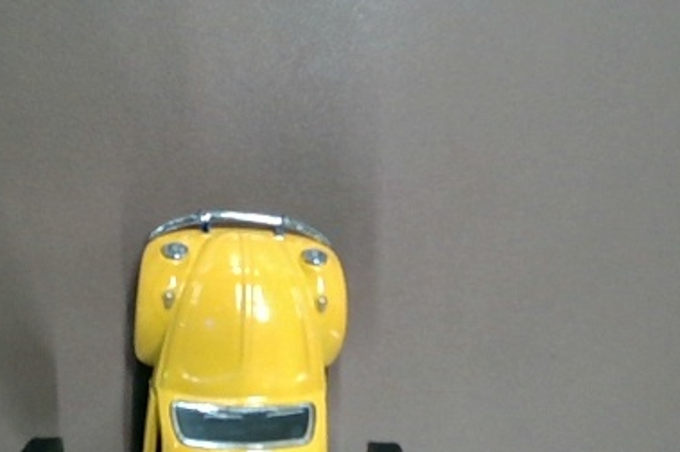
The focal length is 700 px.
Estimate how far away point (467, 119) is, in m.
0.174
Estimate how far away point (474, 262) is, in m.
0.178
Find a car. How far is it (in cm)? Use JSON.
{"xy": [235, 431], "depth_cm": 13.6}
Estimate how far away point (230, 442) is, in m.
0.136
